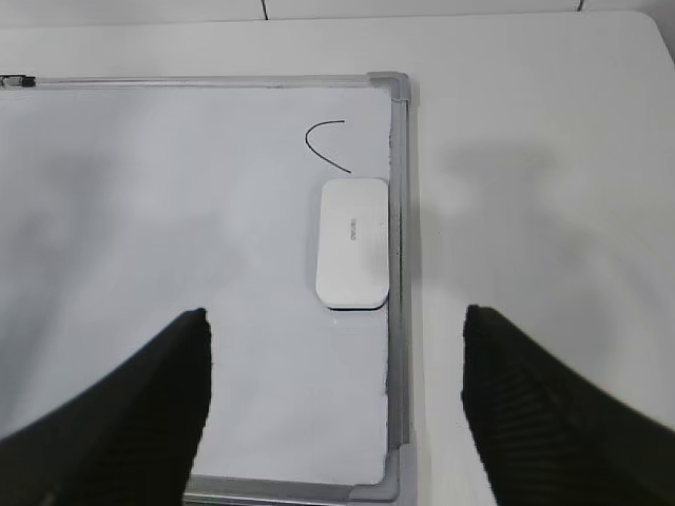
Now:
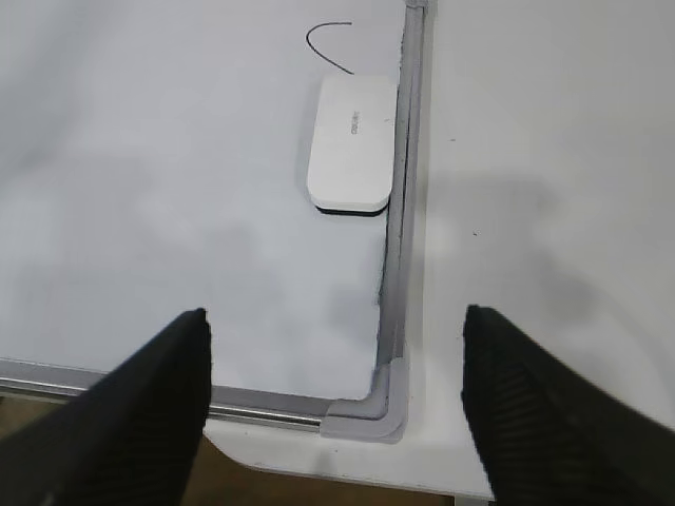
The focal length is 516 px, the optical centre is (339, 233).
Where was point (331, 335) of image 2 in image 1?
[347, 426]
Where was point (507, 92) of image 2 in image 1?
[487, 177]
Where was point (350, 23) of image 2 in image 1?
[343, 121]
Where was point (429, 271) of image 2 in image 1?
[428, 357]
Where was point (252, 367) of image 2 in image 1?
[282, 460]
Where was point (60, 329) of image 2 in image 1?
hidden
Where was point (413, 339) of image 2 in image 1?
[418, 423]
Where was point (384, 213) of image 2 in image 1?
[384, 307]
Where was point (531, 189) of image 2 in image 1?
[512, 271]
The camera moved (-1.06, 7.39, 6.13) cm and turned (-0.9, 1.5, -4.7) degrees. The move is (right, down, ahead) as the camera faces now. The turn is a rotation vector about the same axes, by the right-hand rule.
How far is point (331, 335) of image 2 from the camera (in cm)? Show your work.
Same point in image 1: (347, 426)
Lens distortion: small
With the camera's turn undone = (347, 426) rotated by (0.9, -1.5, 4.7) degrees = (318, 416)
Parallax in y = 416 - 335 = 81 px
Pixels from centre = 416 - 233 = 183 px
Depth = (focal length * move down - pixels from centre * move ahead) / parallax = (516 * 7.39 - 183 * 6.13) / 81 = (3813.24 - 1121.79) / 81 = 2691.45 / 81 = 33.2 cm
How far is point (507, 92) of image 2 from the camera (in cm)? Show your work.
Same point in image 1: (487, 177)
Lens distortion: small
With the camera's turn undone = (487, 177) rotated by (0.9, -1.5, 4.7) degrees = (477, 181)
Parallax in y = 181 - 92 = 89 px
Pixels from centre = 181 - 233 = -52 px
Depth = (focal length * move down - pixels from centre * move ahead) / parallax = (516 * 7.39 - (-52) * 6.13) / 89 = (3813.24 - (-318.76)) / 89 = 4132 / 89 = 46.4 cm
